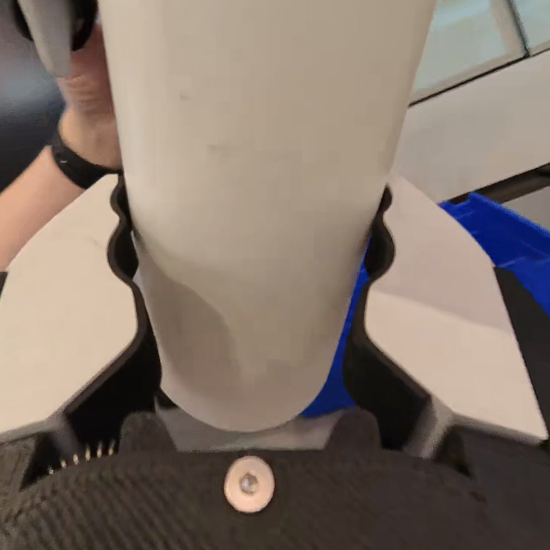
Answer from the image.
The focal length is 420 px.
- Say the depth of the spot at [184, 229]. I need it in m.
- I'd estimate 0.093m.
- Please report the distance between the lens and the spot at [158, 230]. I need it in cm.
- Its depth is about 9.7cm.
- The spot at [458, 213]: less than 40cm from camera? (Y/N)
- N.
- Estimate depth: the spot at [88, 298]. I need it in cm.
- Estimated at 8.1cm.
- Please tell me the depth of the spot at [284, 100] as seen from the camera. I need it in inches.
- Roughly 2.8in from the viewpoint.
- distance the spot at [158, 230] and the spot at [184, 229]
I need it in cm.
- Around 0.9cm, point to point.
